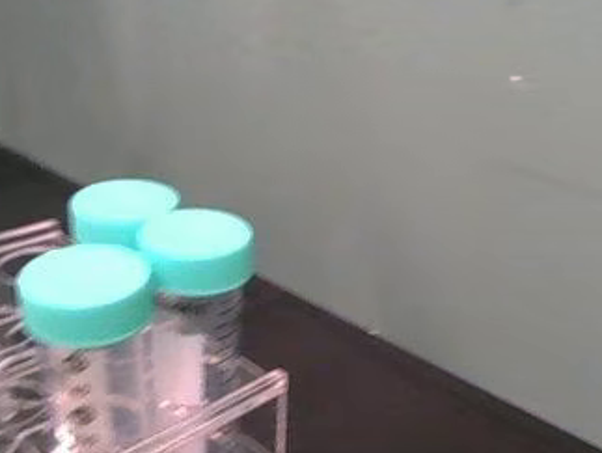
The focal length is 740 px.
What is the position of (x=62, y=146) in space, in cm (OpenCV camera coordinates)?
(-39.7, -13.3, 130.0)

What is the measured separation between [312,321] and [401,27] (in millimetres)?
439

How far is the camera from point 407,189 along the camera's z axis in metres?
0.816

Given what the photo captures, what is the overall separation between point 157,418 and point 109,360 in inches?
1.51

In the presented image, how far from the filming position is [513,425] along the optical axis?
13.14 inches

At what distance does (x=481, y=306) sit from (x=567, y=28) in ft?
1.023

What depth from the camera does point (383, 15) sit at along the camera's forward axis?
767 millimetres

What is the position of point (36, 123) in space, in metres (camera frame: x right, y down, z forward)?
(-0.450, -0.174, 1.332)

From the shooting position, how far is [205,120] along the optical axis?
1012 mm

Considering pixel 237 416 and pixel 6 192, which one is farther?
pixel 6 192

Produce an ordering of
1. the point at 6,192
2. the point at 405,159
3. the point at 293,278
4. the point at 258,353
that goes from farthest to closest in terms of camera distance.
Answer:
the point at 293,278 > the point at 405,159 > the point at 6,192 > the point at 258,353

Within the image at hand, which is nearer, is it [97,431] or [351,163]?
[97,431]

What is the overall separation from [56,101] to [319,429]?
3.448 feet

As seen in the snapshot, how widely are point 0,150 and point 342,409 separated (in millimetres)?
395

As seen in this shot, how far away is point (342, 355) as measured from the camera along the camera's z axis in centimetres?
38.6

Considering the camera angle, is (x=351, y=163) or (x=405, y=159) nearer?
(x=405, y=159)

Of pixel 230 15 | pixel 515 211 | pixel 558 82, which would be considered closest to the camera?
pixel 558 82

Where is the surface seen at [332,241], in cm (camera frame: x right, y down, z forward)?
(4.1, 1.9, 92.3)

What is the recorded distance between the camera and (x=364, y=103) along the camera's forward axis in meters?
0.820

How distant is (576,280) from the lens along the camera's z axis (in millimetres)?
707

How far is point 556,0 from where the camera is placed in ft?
2.088

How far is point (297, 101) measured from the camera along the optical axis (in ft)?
2.914

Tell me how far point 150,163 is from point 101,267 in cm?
95.3
